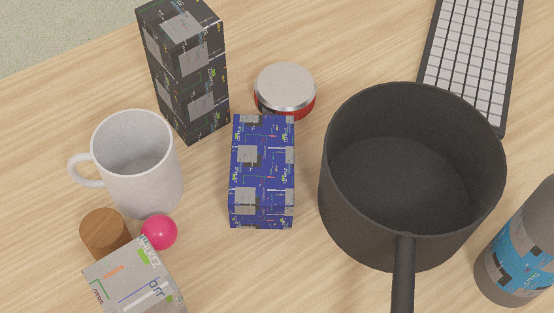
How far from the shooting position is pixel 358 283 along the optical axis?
26.73 inches

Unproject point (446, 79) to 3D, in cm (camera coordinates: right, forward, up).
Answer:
(23.8, 81.9, 10.8)

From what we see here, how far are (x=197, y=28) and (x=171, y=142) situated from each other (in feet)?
0.418

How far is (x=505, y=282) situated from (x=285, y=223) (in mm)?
251

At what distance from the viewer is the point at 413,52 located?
86.4 centimetres

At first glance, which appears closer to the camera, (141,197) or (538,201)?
(538,201)

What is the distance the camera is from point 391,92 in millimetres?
702

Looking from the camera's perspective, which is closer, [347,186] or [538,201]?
[538,201]

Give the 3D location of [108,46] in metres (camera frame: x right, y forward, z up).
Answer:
(-0.247, 0.856, 0.162)

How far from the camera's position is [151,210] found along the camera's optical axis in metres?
0.695

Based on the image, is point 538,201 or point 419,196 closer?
point 538,201

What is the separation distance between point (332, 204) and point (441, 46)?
34.5 cm

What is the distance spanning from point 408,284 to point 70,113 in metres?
0.504

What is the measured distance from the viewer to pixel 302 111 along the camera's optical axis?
777mm

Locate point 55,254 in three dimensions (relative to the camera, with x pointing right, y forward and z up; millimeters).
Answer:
(-261, 689, -116)

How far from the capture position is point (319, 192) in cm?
70.1

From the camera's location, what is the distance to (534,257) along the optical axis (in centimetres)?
56.0

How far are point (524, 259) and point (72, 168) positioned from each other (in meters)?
0.492

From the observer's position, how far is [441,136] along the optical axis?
2.435 feet

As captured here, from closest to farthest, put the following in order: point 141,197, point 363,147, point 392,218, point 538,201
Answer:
1. point 538,201
2. point 141,197
3. point 392,218
4. point 363,147

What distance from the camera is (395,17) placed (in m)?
0.900

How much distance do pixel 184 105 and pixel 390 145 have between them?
0.905 feet

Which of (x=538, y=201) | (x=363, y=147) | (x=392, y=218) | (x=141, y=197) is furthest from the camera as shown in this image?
(x=363, y=147)
